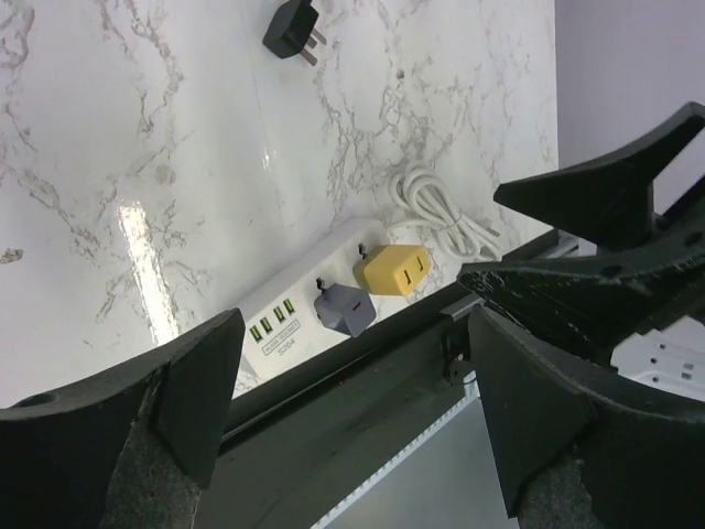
From the camera's point of view, is pixel (8,263) or pixel (277,148) farther away?
A) pixel (8,263)
B) pixel (277,148)
B
what's the gap in depth from pixel (247,213) to pixel (423,132)
A) 12.7 cm
B) 27.8 cm
C) 134.0 cm
D) 61.1 cm
A
what depth is pixel (642,43) at
A) 35.7 cm
B) 60.6 cm
B
How much distance separates the camera from pixel (212,193)?
A) 19.9 cm
B) 29.7 cm
C) 13.4 cm
D) 44.2 cm
B
How far is pixel (403,500) from me, looking through this camera?
A) 47.8 cm
B) 99.3 cm
A
In three-dimensional space, how far apart are pixel (212,193) and pixel (642,43)?
A) 64.8 cm
B) 43.7 cm
A
how far between pixel (423,132) and pixel (247,213)
A) 11.9 cm
B) 21.8 cm
B
what is distance between pixel (8,263) and pixel (403,500)
A) 26.2 cm
B) 43.4 cm
C) 119.3 cm
D) 72.0 cm
B
